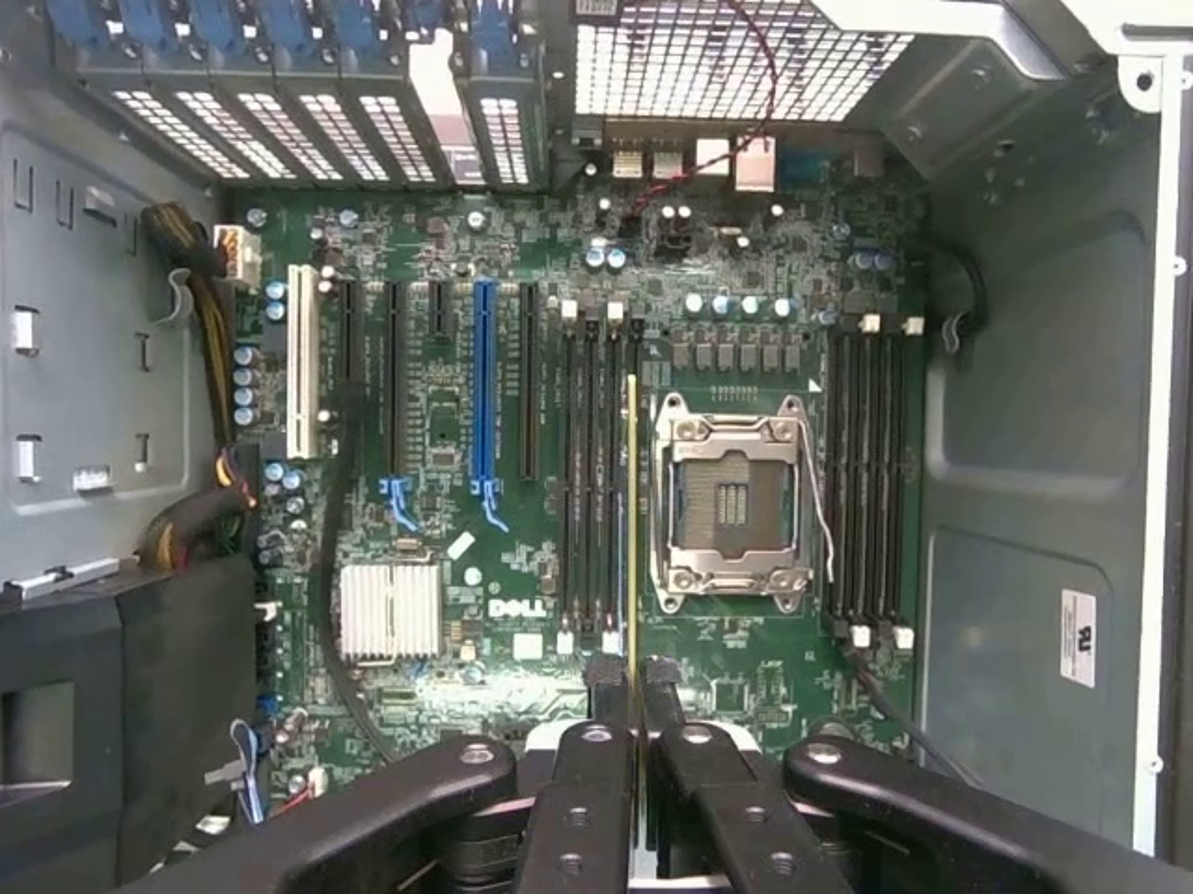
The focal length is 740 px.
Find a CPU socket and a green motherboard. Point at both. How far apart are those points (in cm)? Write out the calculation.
CPU socket: at (727, 470), depth ~ 34.4 cm
Green motherboard: at (494, 321), depth ~ 33.6 cm
Offset across the image ~ 12.8 cm
Depth offset = 34.4 - 33.6 = 0.8 cm
Total distance = sqrt(offset across the image**2 + depth offset**2) = sqrt(12.8**2 + 0.8**2) = 12.8 cm
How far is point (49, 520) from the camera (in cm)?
22.8
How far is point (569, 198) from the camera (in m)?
0.341
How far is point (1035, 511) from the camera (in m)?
0.269
